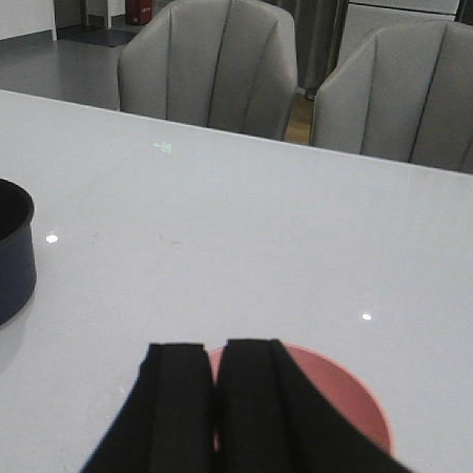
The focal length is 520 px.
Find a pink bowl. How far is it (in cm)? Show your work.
Position in the image: (337, 384)
Opposite edges: (299, 346), (391, 438)
Span in pixels = sqrt((391 - 299)**2 + (438 - 346)**2) = 130 px
Real span ~ 8.2 cm
Distance = focal length * real span / span in pixels = 520 * 8.2 / 130 = 32.8 cm
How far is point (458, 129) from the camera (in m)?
1.187
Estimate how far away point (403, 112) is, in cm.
123.7
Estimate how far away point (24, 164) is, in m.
0.758
